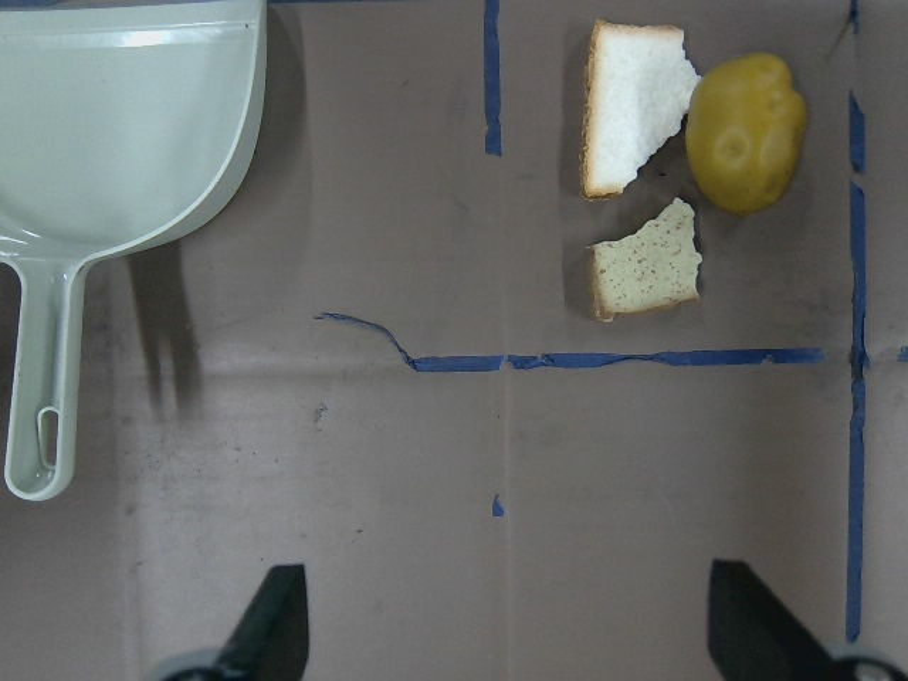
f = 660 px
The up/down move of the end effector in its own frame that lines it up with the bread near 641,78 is one hundred ninety-one millimetres up.
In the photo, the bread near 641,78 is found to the right of the gripper.
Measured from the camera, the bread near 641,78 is four hundred seven millimetres away.
